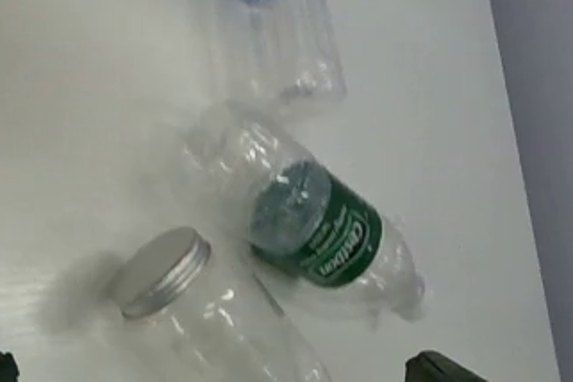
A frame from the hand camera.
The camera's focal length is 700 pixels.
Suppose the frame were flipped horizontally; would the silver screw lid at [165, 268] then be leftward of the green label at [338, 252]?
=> No
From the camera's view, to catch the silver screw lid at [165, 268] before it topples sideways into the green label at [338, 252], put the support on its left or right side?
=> Right
